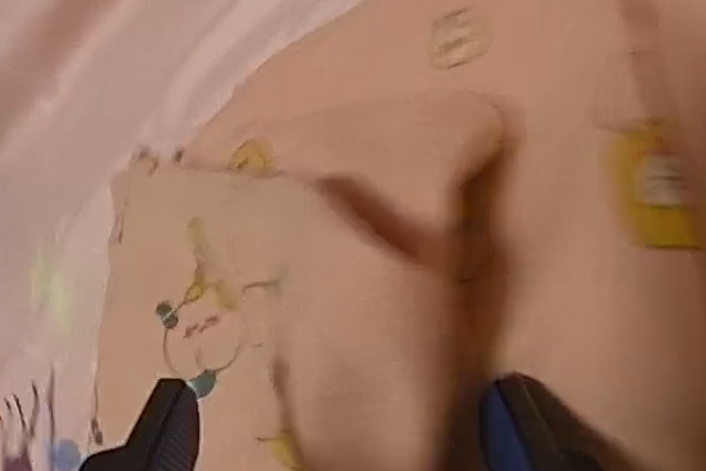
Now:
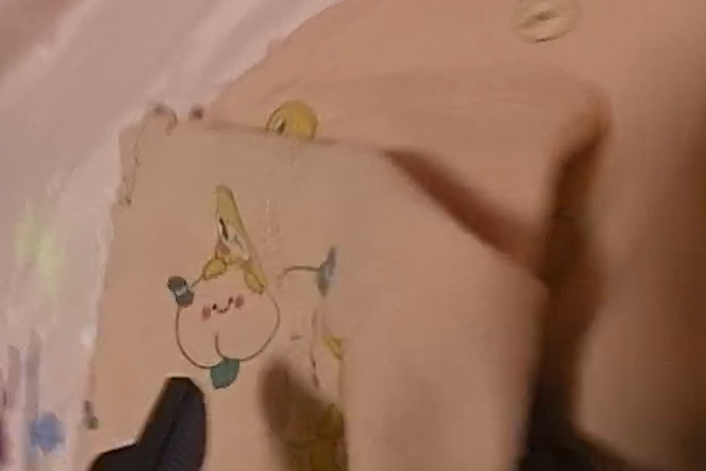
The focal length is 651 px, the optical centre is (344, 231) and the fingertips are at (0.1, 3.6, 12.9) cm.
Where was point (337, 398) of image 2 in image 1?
[291, 396]
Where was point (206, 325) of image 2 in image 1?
[189, 343]
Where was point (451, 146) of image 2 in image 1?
[375, 170]
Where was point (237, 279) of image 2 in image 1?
[212, 301]
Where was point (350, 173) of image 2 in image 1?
[292, 200]
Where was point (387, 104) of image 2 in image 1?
[328, 135]
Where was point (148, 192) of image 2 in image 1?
[136, 229]
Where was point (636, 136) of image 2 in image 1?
[540, 142]
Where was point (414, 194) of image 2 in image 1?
[342, 215]
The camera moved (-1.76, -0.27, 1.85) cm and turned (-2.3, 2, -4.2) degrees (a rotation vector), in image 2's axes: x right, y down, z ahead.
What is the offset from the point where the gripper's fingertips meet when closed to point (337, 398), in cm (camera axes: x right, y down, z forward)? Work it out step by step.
Match in image 1: (291, 396)
Lens distortion: small
With the camera's turn undone = (291, 396) rotated by (2.3, -2, 4.2) degrees = (258, 364)
Parallax in x = 258 - 337 = -79 px
Pixels from centre = 258 - 344 = -86 px
Depth = (focal length * move right - pixels from centre * move ahead) / parallax = (651 * (-1.76) - (-86) * 1.85) / (-79) = (-1145.76 - (-159.1)) / (-79) = -986.66 / (-79) = 12.5 cm
Right of the camera = (x - centre x) * depth / focal length = (337 - 344) * 12.5 / 651 = -0.1 cm
Down from the camera = (y - centre y) * depth / focal length = (398 - 231) * 12.5 / 651 = 3.2 cm
Offset = (right, down, depth) - fingertips = (-0.1, 3.2, 12.5) - (0.1, 3.6, 12.9) = (-0.2, -0.4, -0.4) cm
Between the fingers? yes
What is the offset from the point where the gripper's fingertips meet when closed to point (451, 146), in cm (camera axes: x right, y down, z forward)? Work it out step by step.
Match in image 1: (375, 170)
Lens distortion: small
With the camera's turn undone = (375, 170) rotated by (2.3, -2, 4.2) degrees = (358, 145)
Parallax in x = 358 - 451 = -93 px
Pixels from centre = 358 - 344 = 14 px
Depth = (focal length * move right - pixels from centre * move ahead) / parallax = (651 * (-1.76) - 14 * 1.85) / (-93) = (-1145.76 - 25.9) / (-93) = -1171.66 / (-93) = 12.6 cm
Right of the camera = (x - centre x) * depth / focal length = (451 - 344) * 12.6 / 651 = 2.1 cm
Down from the camera = (y - centre y) * depth / focal length = (146 - 231) * 12.6 / 651 = -1.6 cm
Offset = (right, down, depth) - fingertips = (2.1, -1.6, 12.6) - (0.1, 3.6, 12.9) = (2.0, -5.2, -0.3) cm
Between the fingers? no
